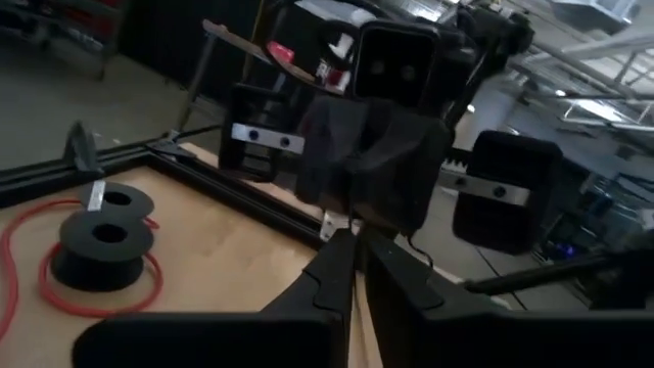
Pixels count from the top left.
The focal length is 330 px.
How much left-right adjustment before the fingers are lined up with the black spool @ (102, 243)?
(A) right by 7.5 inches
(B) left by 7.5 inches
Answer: (B) left by 7.5 inches
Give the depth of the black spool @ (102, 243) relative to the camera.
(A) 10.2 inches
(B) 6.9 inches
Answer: (A) 10.2 inches
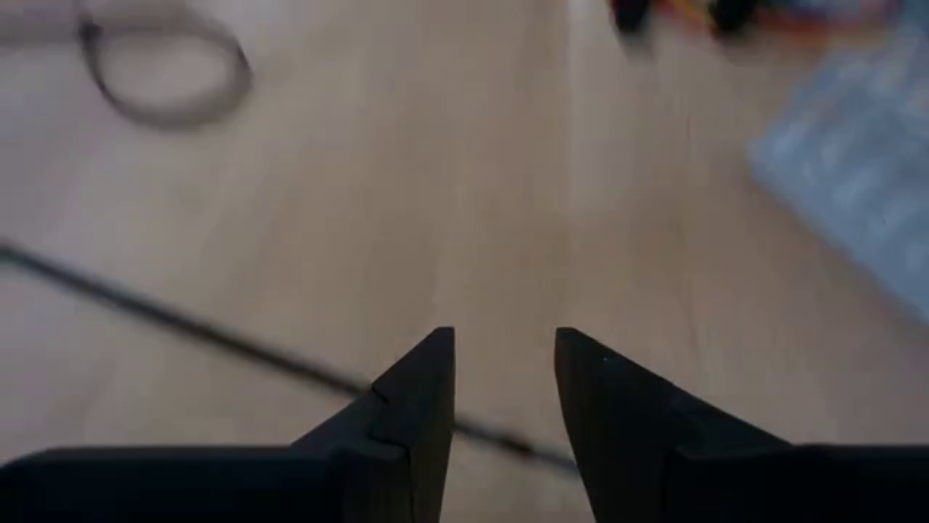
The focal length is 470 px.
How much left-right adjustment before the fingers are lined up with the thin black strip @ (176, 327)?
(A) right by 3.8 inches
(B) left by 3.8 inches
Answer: (B) left by 3.8 inches
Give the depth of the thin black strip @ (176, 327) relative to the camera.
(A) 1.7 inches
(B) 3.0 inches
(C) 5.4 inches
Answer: (C) 5.4 inches
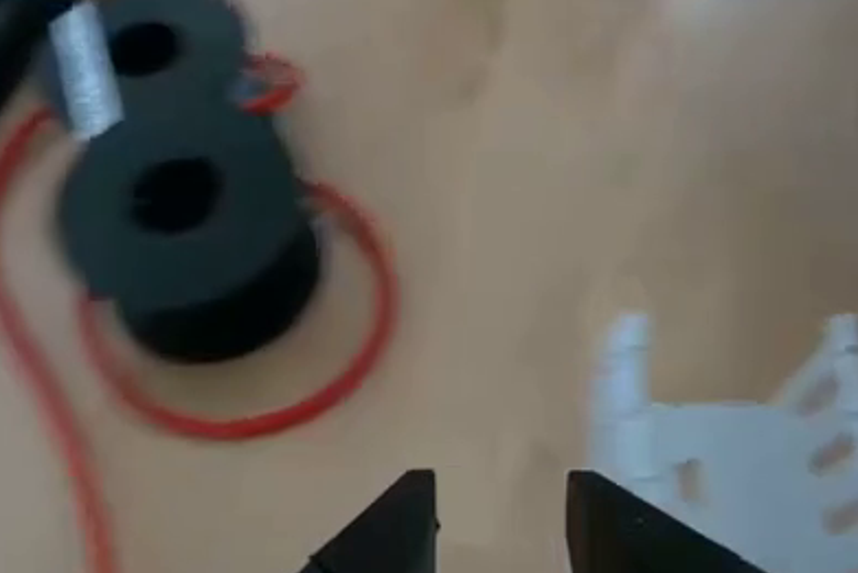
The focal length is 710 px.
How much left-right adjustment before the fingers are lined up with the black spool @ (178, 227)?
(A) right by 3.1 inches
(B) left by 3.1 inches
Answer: (B) left by 3.1 inches
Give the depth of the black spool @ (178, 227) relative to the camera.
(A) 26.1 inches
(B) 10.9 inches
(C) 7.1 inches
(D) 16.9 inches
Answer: (C) 7.1 inches
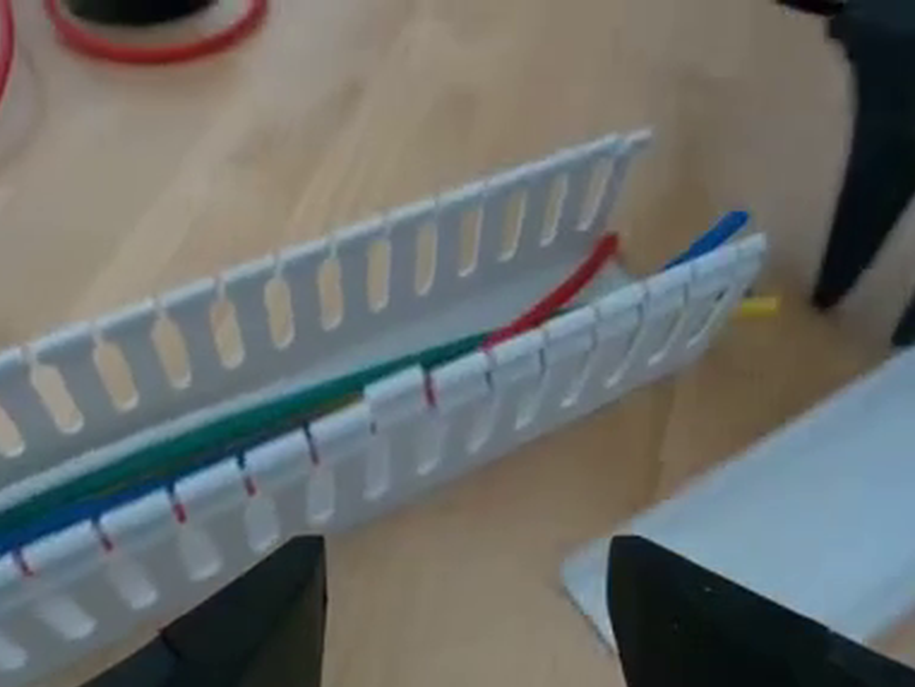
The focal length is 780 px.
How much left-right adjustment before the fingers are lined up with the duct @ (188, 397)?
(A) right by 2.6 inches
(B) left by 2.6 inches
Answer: (B) left by 2.6 inches
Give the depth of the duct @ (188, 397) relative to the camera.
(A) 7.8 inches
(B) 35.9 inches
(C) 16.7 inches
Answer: (A) 7.8 inches
